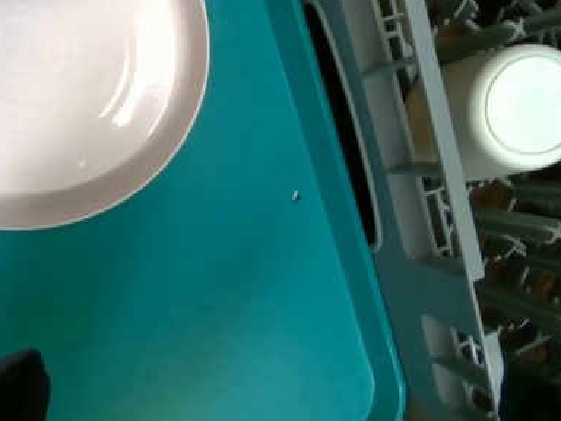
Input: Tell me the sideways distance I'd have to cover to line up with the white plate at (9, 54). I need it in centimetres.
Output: left: 13.6 centimetres
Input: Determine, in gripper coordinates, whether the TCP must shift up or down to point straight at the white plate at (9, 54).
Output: up
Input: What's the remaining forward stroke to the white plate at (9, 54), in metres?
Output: ~0.180 metres
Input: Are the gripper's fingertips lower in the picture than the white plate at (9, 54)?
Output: yes
